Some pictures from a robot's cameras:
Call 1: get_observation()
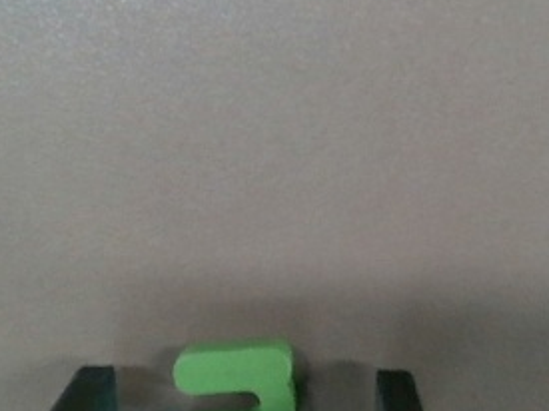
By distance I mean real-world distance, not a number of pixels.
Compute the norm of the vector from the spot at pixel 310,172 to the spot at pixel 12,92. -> 6.5 cm
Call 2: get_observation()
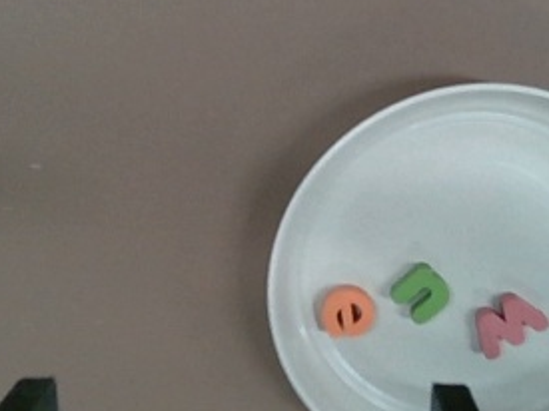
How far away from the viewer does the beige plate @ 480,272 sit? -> 38.5 cm
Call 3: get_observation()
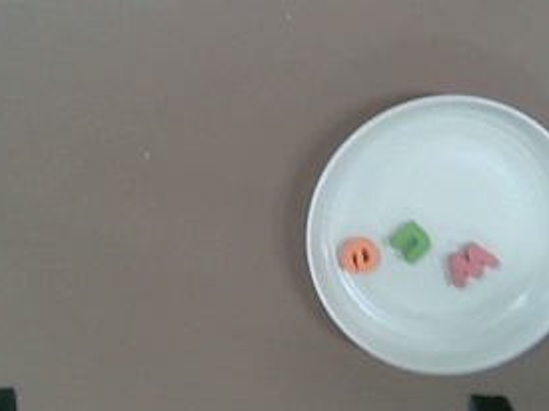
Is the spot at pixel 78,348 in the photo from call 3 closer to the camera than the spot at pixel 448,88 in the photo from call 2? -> no
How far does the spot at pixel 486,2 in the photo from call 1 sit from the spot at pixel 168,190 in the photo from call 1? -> 7.7 cm
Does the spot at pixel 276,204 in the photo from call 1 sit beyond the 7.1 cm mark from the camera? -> yes
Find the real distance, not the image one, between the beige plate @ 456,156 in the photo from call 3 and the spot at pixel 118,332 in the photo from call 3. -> 27.9 cm
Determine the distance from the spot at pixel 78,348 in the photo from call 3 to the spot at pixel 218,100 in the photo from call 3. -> 21.4 cm
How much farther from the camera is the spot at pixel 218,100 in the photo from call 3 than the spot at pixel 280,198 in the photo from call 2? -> 16.5 cm
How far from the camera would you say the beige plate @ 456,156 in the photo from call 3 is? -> 54.3 cm
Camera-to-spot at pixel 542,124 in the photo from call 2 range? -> 35.4 cm
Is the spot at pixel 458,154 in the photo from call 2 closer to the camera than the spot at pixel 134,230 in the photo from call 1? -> no
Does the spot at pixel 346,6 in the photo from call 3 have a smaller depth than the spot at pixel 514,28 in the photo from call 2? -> no
